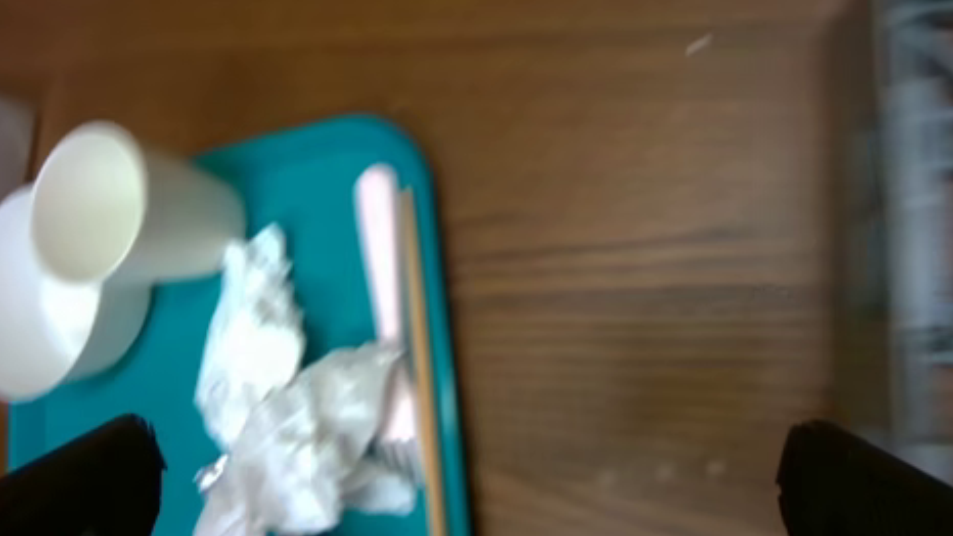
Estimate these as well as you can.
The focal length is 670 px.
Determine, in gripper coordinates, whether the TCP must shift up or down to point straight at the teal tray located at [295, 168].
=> Down.
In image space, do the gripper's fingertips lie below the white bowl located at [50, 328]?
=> Yes.
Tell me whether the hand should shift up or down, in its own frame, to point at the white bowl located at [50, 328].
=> Down.
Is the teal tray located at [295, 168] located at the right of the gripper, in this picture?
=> No.
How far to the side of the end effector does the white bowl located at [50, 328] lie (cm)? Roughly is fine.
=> Left: 27 centimeters.
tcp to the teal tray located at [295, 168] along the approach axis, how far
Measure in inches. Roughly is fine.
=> 11 inches.
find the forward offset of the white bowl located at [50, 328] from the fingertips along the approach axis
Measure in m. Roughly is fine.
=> 0.27 meters.
